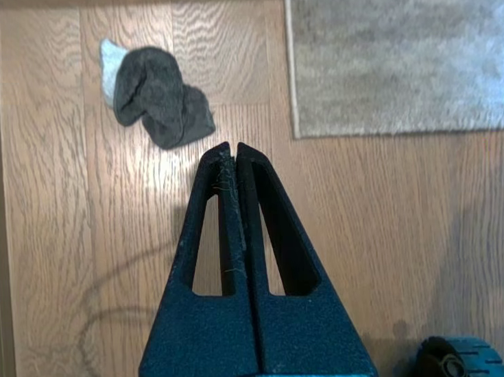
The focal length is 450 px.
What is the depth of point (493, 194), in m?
0.619
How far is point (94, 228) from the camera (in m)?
0.618
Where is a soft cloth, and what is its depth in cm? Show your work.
Location: (153, 96)
Edges: (123, 61), (189, 142)
Size in the image = sqrt((189 - 123)^2 + (142 - 61)^2) = 104 px
True size: about 13.6 cm
Distance from the camera = focal length * true size / size in the image = 450 * 13.6 / 104 = 58.8 cm
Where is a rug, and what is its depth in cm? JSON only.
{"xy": [461, 27], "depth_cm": 60.2}
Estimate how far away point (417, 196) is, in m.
0.620
